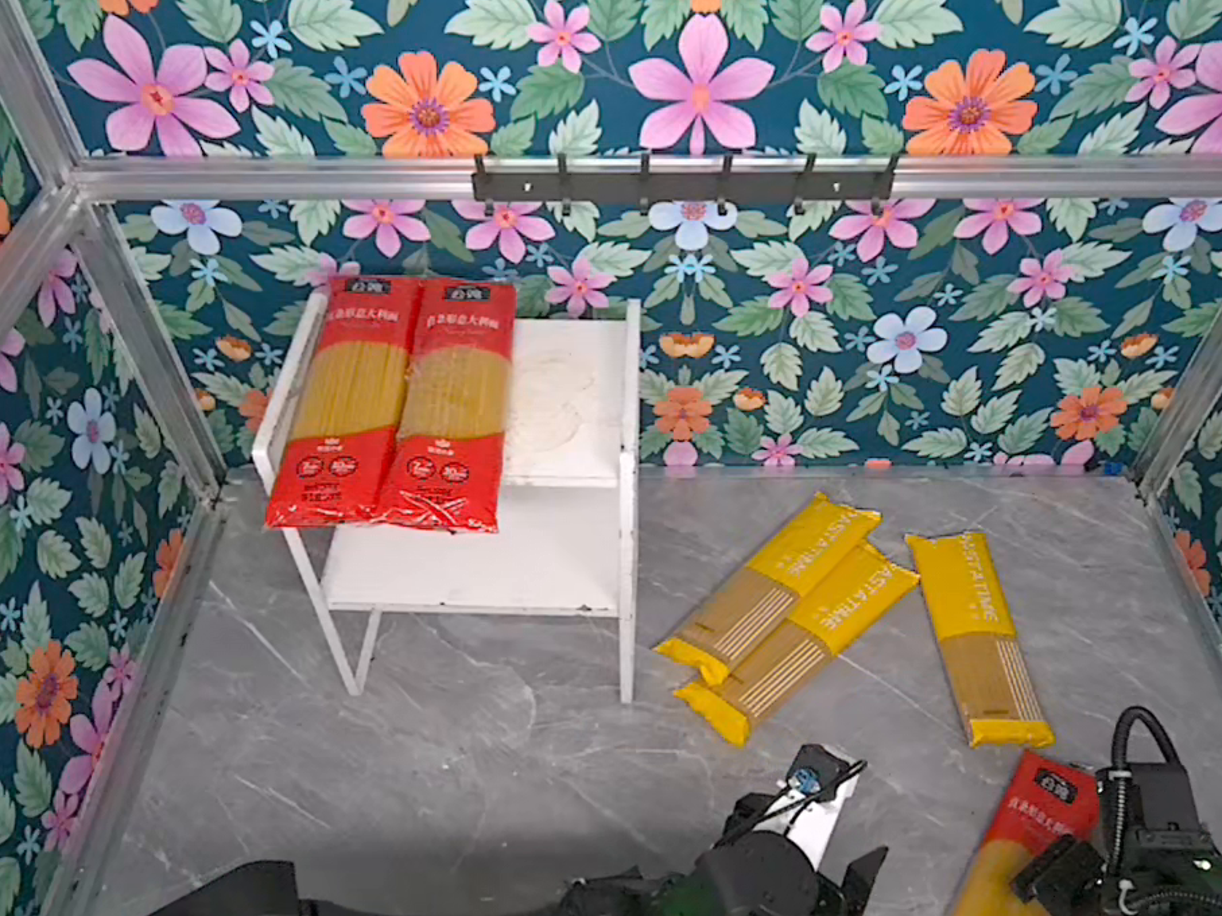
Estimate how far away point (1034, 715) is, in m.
0.99
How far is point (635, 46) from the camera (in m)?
0.87
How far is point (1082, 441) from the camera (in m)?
1.24
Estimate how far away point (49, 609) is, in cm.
96.4
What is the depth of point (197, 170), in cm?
95.8
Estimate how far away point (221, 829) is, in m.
0.95
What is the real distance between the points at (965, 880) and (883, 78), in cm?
73.2
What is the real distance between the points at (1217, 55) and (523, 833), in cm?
94.5
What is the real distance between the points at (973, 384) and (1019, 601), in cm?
26.2
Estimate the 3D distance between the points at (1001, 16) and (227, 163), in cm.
72.2
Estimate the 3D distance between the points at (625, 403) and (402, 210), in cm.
38.2
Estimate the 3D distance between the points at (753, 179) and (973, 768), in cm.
61.2
